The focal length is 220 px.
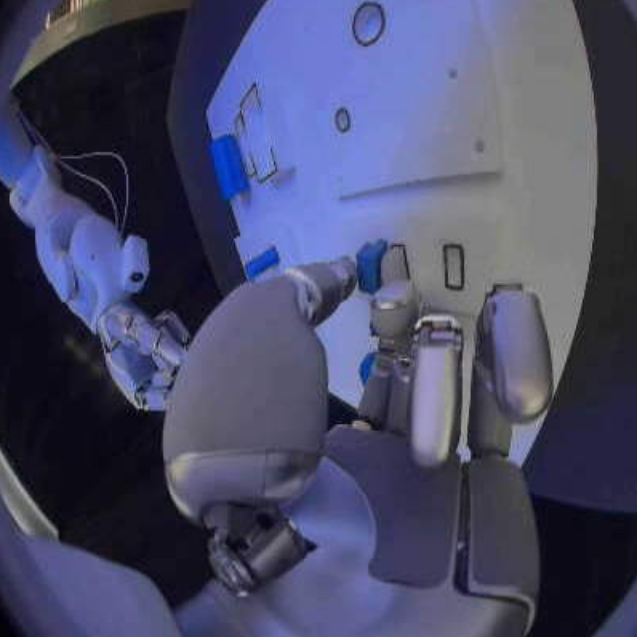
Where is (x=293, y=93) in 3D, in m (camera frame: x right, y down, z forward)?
(-0.026, -0.148, 0.141)

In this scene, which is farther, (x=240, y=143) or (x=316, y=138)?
(x=240, y=143)

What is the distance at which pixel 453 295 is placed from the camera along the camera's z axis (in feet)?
0.398

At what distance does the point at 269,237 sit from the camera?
0.832ft

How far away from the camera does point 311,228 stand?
0.196 m

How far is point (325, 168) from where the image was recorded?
15.4 centimetres

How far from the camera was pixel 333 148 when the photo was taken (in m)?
0.138

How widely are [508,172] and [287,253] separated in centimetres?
21.2

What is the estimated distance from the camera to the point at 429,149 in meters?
0.093

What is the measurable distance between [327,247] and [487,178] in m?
0.136

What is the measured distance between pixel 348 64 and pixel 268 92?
8.5cm

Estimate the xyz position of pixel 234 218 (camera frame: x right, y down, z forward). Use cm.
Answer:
(-13.4, -12.2, 31.2)

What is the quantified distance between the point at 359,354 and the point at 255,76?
0.264 meters

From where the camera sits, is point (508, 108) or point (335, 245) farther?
point (335, 245)

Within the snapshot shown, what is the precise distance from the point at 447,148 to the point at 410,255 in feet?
0.201

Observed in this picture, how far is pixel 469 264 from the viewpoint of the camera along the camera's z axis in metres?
0.107

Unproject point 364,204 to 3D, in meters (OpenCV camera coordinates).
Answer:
(0.032, -0.066, 0.145)

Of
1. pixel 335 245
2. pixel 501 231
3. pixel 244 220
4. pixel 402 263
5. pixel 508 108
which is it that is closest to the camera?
pixel 508 108

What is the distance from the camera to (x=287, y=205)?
0.208 meters

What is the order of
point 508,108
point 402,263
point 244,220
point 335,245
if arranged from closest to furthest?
point 508,108 → point 402,263 → point 335,245 → point 244,220

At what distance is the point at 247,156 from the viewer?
0.209 metres

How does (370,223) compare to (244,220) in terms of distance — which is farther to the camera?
(244,220)

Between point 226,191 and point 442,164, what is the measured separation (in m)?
0.235
